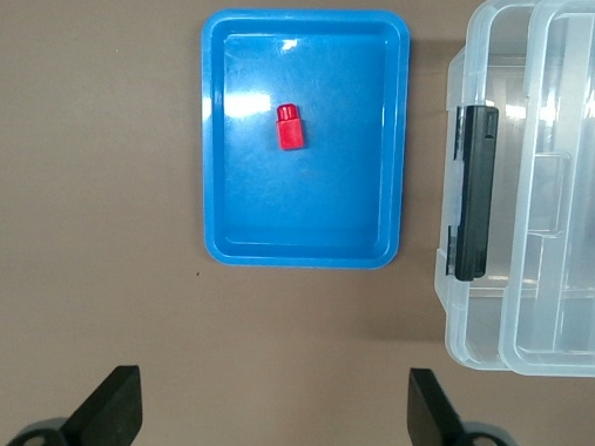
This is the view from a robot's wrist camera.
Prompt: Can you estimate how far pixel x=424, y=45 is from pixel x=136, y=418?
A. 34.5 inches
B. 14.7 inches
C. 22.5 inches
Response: C

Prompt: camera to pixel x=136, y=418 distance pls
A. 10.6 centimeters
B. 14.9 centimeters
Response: B

